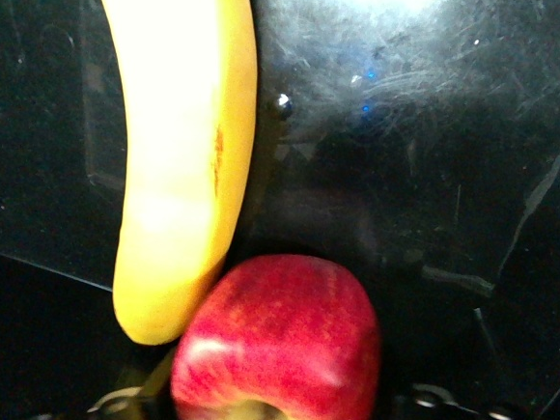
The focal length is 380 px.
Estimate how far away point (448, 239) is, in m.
0.144
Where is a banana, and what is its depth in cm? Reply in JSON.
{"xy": [177, 146], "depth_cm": 10.6}
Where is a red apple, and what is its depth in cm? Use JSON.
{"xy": [279, 352], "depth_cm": 9.6}
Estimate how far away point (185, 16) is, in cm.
9.2
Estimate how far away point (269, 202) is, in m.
0.149
